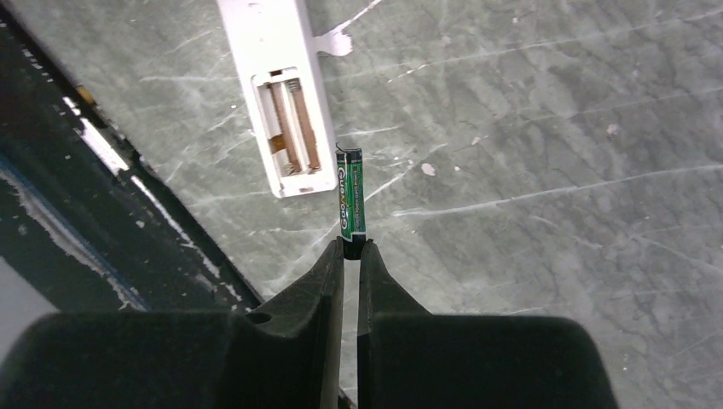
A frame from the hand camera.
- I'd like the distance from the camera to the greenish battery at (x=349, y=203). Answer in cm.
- Somewhere near 14 centimeters.
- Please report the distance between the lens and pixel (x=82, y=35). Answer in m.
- Somewhere near 0.19 meters.
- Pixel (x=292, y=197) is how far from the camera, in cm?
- Maybe 21 centimeters.
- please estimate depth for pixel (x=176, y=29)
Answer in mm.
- It's about 185 millimeters away.
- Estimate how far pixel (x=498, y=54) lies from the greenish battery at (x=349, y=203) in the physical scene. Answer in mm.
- 108 millimeters or so.
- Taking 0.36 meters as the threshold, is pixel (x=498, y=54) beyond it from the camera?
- no
